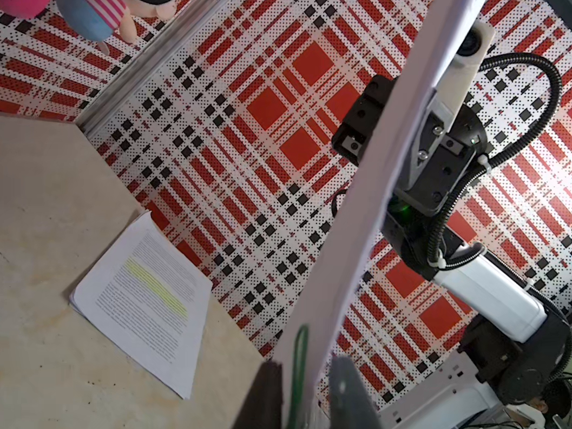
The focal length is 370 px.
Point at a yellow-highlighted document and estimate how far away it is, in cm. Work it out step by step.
Location: (141, 295)
Edges: (104, 254), (201, 337)
Size in the image = √((201 - 104)² + (337 - 254)²) = 128 px
True size ≈ 21.3 cm
Depth = focal length × true size / size in the image = 370 × 21.3 / 128 = 61.6 cm
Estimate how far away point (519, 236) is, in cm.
79.3
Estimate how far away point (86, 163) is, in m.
0.725
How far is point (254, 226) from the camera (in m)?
0.853
